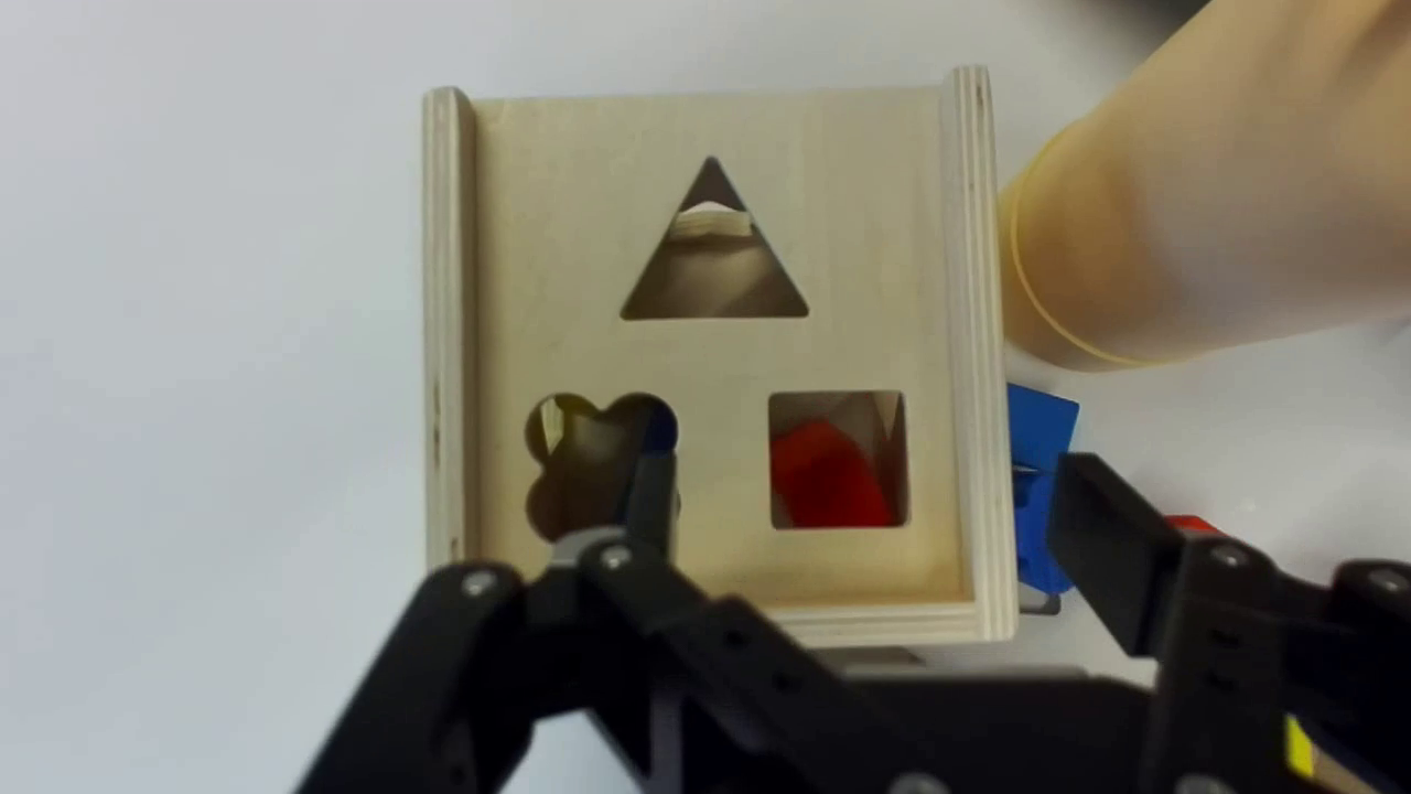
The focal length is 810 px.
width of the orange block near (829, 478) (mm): 26
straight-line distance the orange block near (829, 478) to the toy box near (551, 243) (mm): 94
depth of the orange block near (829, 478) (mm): 210
